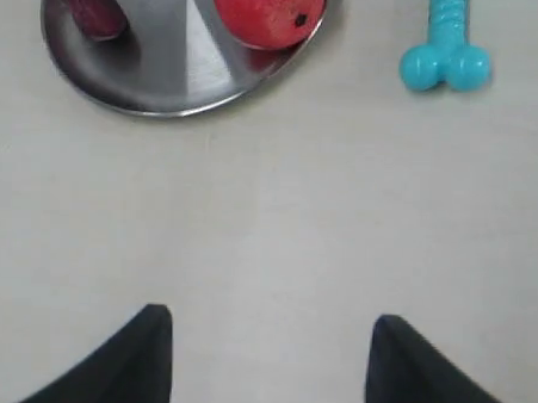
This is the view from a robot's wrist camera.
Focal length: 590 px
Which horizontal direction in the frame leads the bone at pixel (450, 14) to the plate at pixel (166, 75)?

left

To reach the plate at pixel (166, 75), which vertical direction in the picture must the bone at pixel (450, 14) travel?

down

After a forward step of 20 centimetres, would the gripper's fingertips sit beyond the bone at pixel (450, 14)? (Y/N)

N

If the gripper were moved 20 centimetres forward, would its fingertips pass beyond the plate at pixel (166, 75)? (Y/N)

N

